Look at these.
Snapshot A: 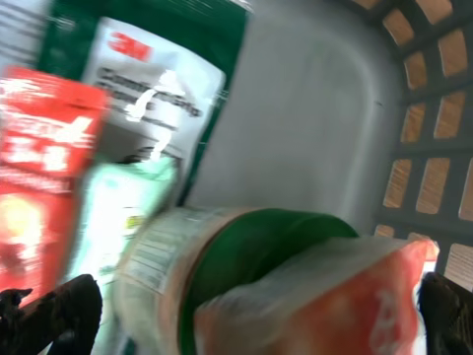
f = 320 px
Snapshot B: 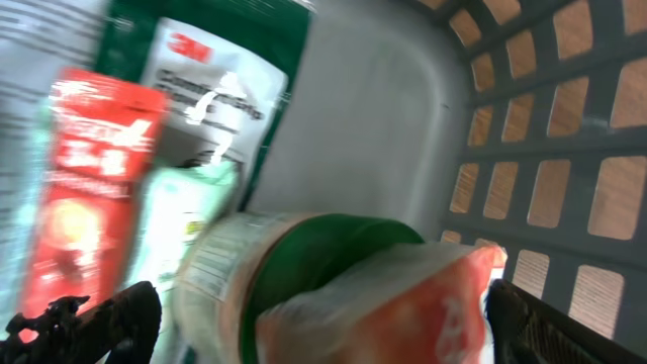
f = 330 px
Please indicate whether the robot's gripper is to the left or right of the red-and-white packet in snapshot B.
right
